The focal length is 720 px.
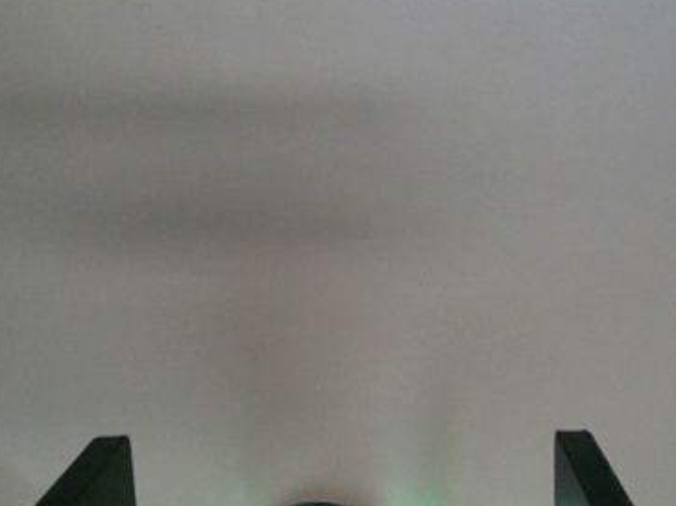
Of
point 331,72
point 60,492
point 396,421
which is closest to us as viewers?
point 60,492

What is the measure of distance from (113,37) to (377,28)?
23.1 centimetres

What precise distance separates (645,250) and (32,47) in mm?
581

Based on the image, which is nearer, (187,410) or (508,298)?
(508,298)

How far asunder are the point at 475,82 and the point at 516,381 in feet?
0.970

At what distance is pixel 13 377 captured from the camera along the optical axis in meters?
0.762

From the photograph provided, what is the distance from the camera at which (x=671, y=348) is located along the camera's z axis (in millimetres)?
671

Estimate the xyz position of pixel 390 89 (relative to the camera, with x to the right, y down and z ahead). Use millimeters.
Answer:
(46, -143, 613)

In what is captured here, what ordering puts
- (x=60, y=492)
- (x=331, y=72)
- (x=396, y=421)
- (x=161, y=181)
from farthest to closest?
1. (x=396, y=421)
2. (x=161, y=181)
3. (x=331, y=72)
4. (x=60, y=492)

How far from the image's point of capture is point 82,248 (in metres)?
0.701

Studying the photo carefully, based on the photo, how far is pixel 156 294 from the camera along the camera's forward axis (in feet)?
2.329

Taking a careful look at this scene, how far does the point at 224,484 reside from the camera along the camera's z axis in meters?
0.782

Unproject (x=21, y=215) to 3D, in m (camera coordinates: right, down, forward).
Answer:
(-0.298, -0.037, 0.695)

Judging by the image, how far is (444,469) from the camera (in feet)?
2.450

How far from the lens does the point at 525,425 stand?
2.358 feet

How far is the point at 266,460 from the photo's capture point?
2.511 ft

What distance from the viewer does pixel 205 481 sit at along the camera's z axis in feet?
2.568

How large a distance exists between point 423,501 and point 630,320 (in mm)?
286

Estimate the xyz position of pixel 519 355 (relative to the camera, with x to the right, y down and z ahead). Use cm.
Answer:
(17.6, 9.8, 69.2)

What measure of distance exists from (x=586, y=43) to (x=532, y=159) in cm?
11.0

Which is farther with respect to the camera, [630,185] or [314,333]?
[314,333]

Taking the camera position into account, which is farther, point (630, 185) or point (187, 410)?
point (187, 410)
